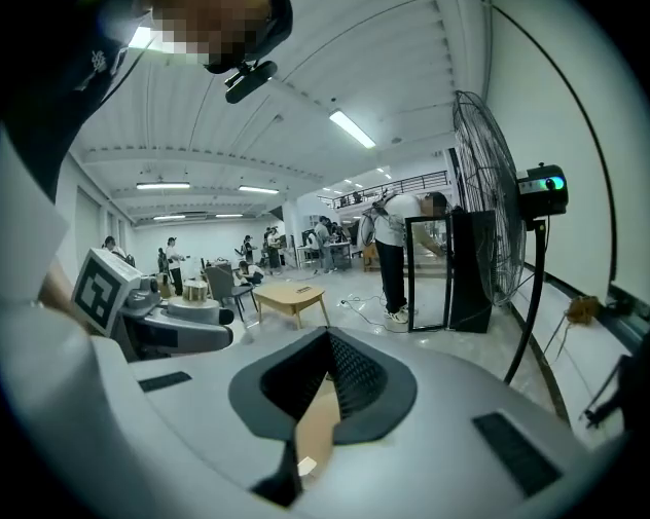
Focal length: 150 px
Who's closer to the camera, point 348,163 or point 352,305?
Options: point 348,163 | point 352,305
point 352,305

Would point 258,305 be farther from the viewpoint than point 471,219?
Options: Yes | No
Yes

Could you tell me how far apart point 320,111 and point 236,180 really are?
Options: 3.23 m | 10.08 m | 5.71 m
3.23 m

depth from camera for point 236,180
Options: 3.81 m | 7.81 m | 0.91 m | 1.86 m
3.81 m

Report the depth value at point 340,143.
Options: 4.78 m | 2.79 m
2.79 m

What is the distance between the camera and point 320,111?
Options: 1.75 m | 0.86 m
1.75 m

